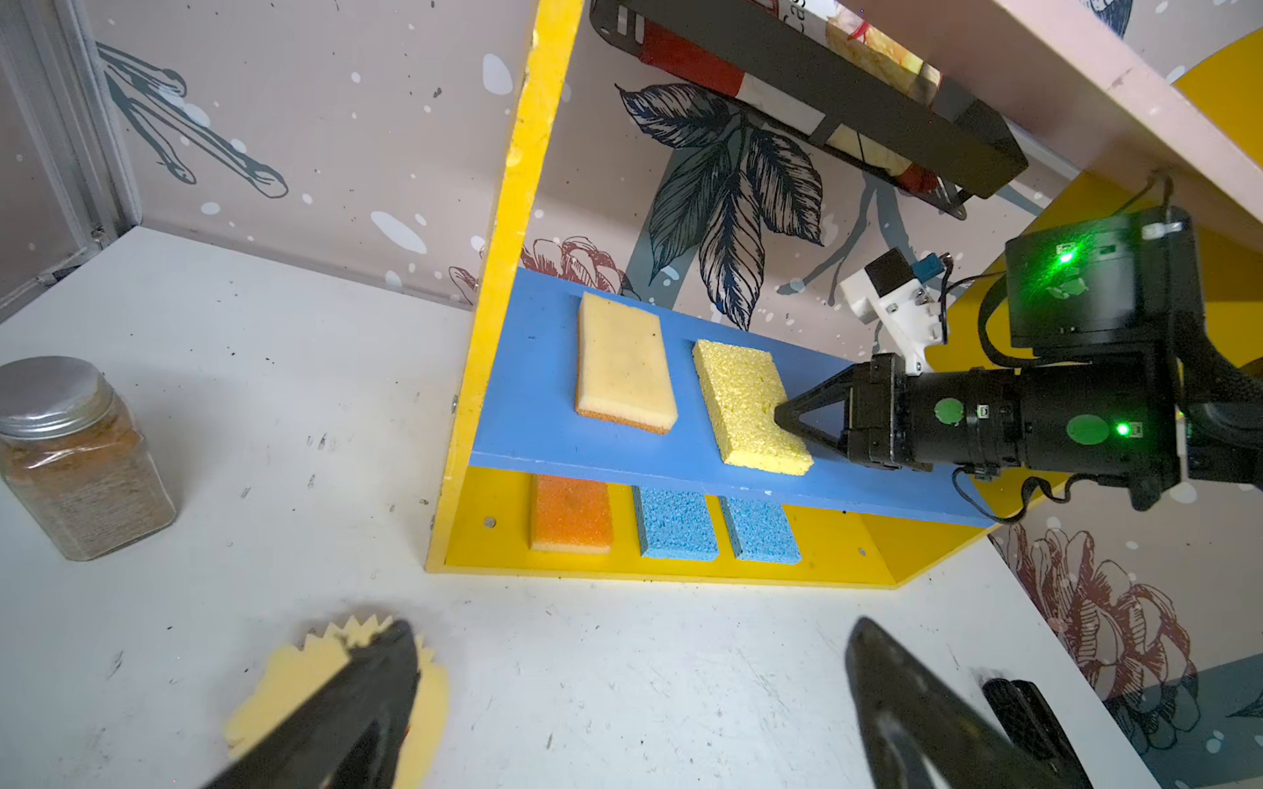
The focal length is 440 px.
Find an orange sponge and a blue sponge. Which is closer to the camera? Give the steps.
Orange sponge: at (572, 527), depth ≈ 37.6 cm
Blue sponge: at (673, 516), depth ≈ 43.0 cm
Depths: 37.6 < 43.0
Closer to the camera: orange sponge
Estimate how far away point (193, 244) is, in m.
0.459
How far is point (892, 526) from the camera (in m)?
0.526
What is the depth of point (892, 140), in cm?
36.7
